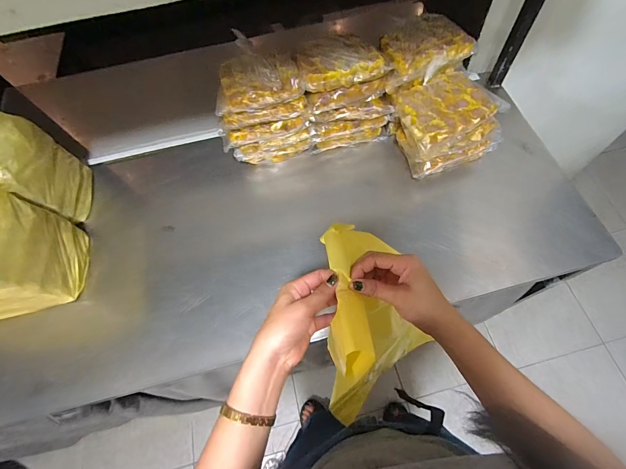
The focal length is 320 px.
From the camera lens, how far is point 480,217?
59.4 cm

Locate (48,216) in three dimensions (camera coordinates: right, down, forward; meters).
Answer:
(-0.438, -0.031, 0.554)

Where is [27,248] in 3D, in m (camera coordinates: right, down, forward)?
(-0.432, 0.020, 0.511)

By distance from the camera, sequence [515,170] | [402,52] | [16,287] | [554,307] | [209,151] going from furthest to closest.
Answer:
[554,307] > [209,151] > [515,170] > [402,52] > [16,287]

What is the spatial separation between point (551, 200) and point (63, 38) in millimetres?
1414

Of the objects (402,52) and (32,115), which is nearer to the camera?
(402,52)

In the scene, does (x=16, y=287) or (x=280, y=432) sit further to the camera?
(x=280, y=432)

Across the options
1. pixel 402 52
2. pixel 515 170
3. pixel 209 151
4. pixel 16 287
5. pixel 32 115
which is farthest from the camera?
pixel 32 115

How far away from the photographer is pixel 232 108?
54.5 cm

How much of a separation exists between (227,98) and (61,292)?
1.396 ft

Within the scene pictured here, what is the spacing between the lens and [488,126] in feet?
1.788

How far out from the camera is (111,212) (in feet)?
2.188

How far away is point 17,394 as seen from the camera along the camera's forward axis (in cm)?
53.1

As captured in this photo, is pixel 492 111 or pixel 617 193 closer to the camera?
pixel 492 111

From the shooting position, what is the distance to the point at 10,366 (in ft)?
1.802

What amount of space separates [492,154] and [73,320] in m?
0.828

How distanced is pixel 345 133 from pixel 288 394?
100.5 centimetres

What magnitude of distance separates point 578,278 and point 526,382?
1.303 metres

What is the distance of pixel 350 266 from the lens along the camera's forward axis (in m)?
0.368

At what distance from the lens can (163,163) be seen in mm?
697

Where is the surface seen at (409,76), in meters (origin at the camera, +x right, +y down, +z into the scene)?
(0.175, -0.284, 0.549)

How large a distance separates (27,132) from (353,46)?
57.2cm

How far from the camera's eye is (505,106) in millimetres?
525
